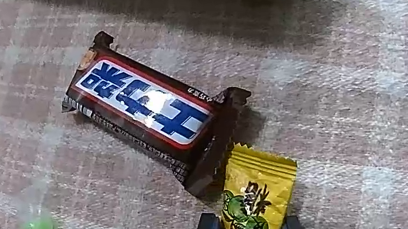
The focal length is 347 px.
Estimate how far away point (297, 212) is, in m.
0.12
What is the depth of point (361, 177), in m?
0.12
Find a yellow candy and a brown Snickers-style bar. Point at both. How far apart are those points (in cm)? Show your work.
Yellow candy: pixel (253, 218), depth ≈ 11.0 cm
Brown Snickers-style bar: pixel (148, 114), depth ≈ 11.7 cm
Gap across the image ≈ 5.0 cm
Depth gap = 11.7 - 11.0 = 0.7 cm
Total distance = √(gap across the image² + depth gap²) = √(5.0² + 0.7²) = 5.0 cm
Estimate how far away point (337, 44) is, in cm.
13.2
